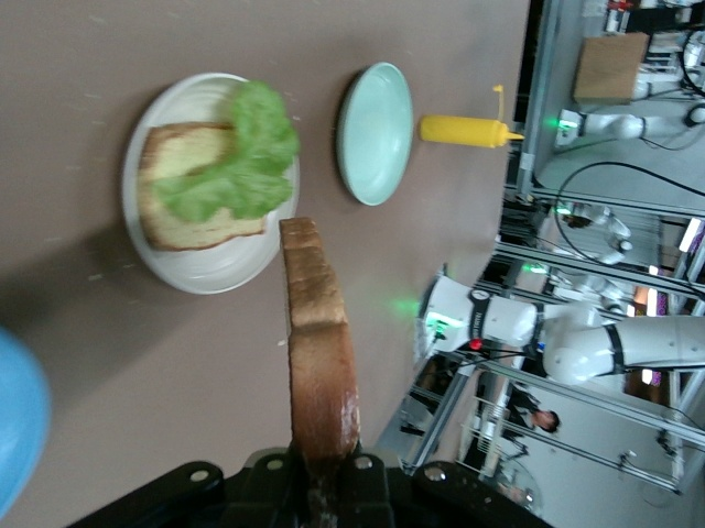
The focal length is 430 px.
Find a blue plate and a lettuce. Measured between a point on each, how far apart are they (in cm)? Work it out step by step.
Blue plate: pixel (376, 127), depth ≈ 64.3 cm
Lettuce: pixel (248, 184), depth ≈ 39.5 cm
Gap across the image ≈ 18.8 cm
Depth gap = 64.3 - 39.5 = 24.8 cm
Total distance = √(gap across the image² + depth gap²) = √(18.8² + 24.8²) = 31.1 cm
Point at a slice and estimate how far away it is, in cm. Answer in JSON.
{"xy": [182, 147], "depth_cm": 34.3}
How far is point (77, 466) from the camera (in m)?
0.358
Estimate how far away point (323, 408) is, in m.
0.119
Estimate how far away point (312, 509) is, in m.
0.119
